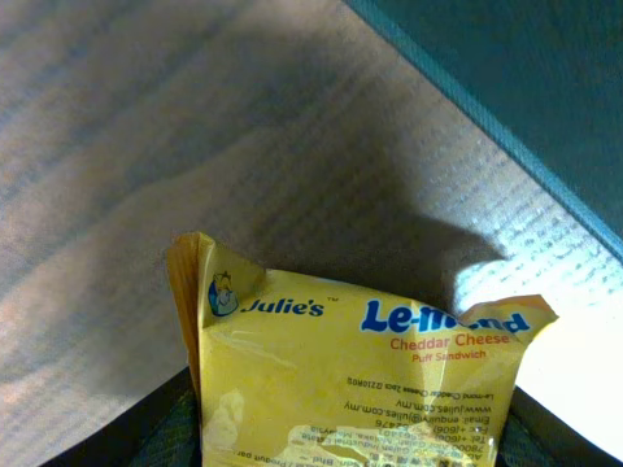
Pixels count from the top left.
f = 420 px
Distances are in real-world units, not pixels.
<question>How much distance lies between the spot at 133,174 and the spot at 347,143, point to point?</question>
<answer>4.8 centimeters</answer>
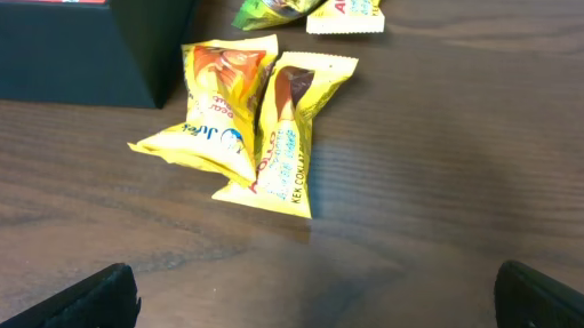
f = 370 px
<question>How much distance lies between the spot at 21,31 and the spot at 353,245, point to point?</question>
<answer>20.7 centimeters</answer>
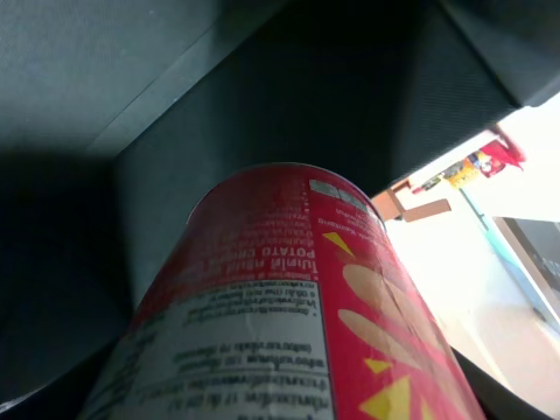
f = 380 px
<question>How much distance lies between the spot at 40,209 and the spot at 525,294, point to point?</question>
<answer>328.3 centimeters</answer>
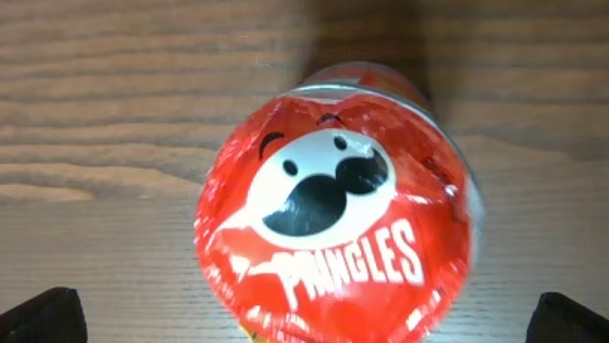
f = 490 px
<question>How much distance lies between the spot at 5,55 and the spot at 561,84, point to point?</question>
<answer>25.1 centimeters</answer>
